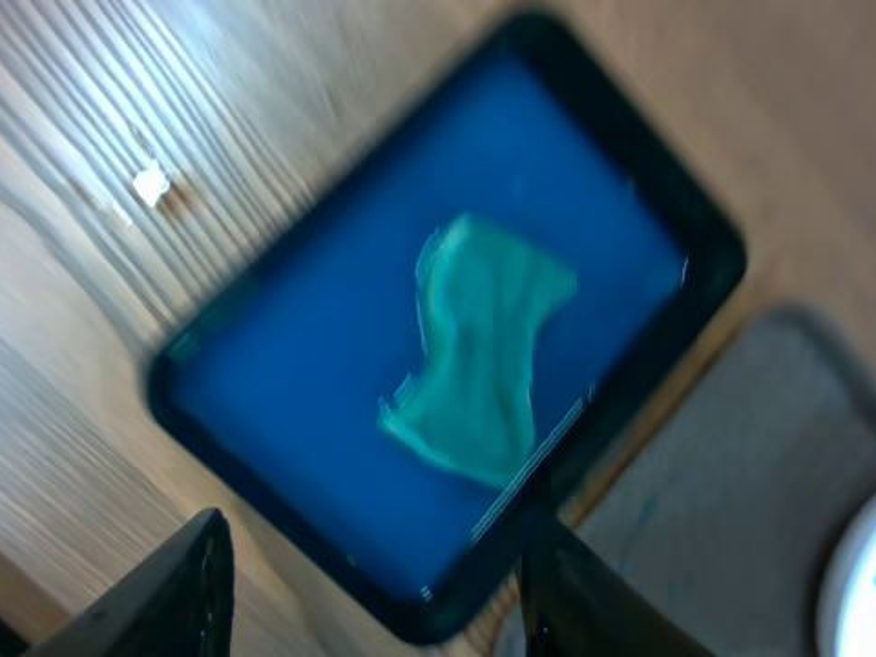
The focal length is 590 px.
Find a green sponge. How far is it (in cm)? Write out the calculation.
Pixel: (495, 285)
Edges: (445, 468), (508, 234)
Size in pixels = sqrt((508 - 445)^2 + (468 - 234)^2) = 242 px
Actual size ≈ 11.7 cm
Depth = focal length * actual size / size in pixels = 590 * 11.7 / 242 = 28.5 cm
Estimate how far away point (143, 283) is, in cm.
27.6
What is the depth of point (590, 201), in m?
0.332
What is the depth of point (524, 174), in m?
0.324
